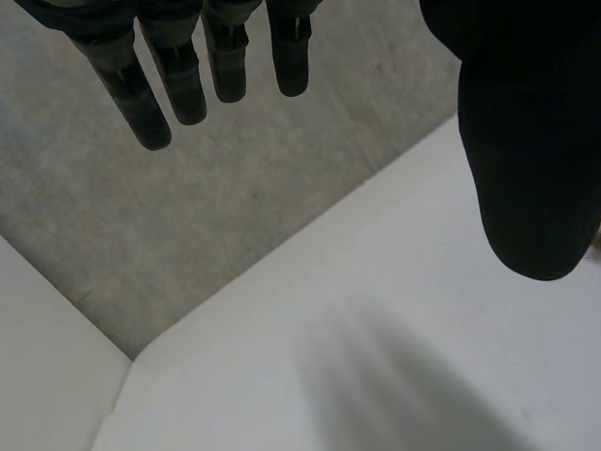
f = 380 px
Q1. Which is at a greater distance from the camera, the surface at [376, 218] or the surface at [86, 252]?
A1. surface at [86, 252]

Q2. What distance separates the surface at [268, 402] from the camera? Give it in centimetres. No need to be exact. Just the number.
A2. 33

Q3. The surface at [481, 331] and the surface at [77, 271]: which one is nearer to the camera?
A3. surface at [481, 331]

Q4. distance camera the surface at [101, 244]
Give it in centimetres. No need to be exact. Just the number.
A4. 64

